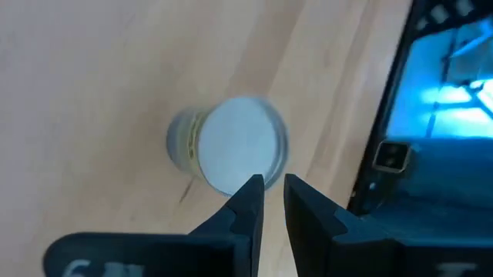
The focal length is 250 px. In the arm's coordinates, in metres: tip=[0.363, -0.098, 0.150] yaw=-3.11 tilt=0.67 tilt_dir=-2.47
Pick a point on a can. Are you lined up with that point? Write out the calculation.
Can: pixel (226, 138)
Where the gripper would land if it went straight down: (217, 173)
Offset right in the image: about 0.006 m
Offset up in the image: about 0.023 m
Image right, in the arm's axes = (cos(yaw), sin(yaw)) = (cos(-3.11), sin(-3.11)) = (-1.000, -0.032)
Image up, in the arm's axes = (-sin(yaw), cos(yaw)) = (0.032, -1.000)
Move = offset right * image right + offset up * image up = 0.006 * (-1.000, -0.032) + 0.023 * (0.032, -1.000) = (-0.005, -0.023) m
Goal = tip + move = (0.363, -0.098) + (-0.005, -0.023) = (0.358, -0.121) m
Distance to move = sqrt((-0.005)^2 + (-0.023)^2) = 0.024 m
Lined up (within 0.02 m)? 0.024 >= 0.02, so no
